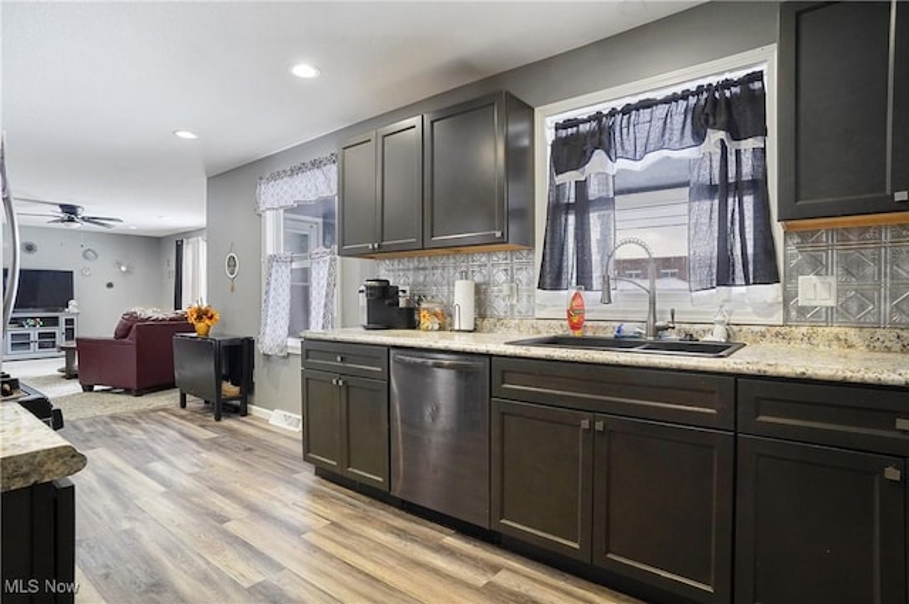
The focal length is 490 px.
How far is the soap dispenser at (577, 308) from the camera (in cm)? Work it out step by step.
Edges: (576, 288), (576, 334)
Real span ≈ 23.5 cm
Span in the image = 334 - 288 = 46 px
Distance from the camera = focal length × real span / span in the image = 490 × 23.5 / 46 = 250.3 cm
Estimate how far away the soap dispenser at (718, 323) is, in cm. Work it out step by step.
Edges: (723, 305), (711, 341)
Real span ≈ 16.4 cm
Span in the image = √((723 - 711)² + (341 - 305)²) = 38 px
Distance from the camera = focal length × real span / span in the image = 490 × 16.4 / 38 = 211.5 cm
